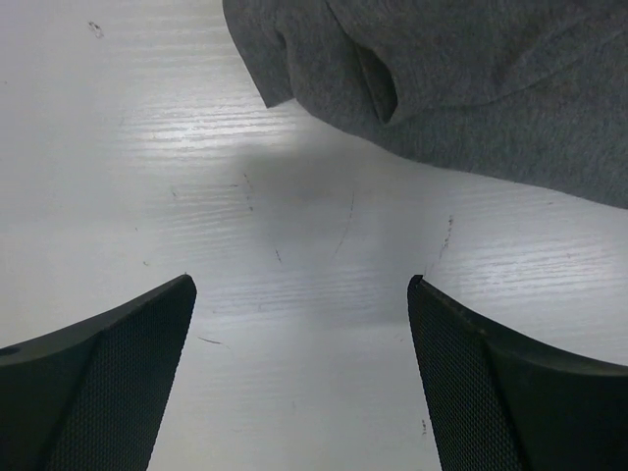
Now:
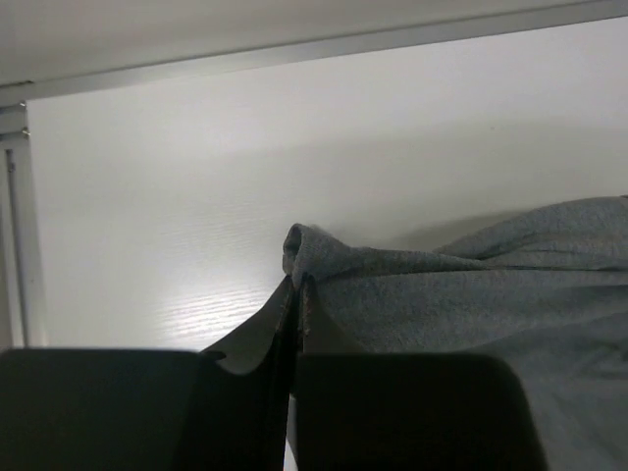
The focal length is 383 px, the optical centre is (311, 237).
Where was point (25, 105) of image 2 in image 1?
out of view
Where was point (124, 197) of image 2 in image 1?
out of view
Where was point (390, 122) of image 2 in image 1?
out of view
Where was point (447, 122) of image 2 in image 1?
out of view
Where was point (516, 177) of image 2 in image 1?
out of view
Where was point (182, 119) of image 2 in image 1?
out of view
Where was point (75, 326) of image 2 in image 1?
out of view
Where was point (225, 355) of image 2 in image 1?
on the gripper
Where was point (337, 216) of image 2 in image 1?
out of view
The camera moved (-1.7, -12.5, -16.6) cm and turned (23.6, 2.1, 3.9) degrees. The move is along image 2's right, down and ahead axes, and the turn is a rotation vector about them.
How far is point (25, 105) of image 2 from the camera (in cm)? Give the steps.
Same point in image 1: out of view, so can't triangulate
Estimated depth ≈ 38.3 cm
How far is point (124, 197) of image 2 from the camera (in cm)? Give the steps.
Same point in image 1: out of view, so can't triangulate
Estimated depth ≈ 37.6 cm
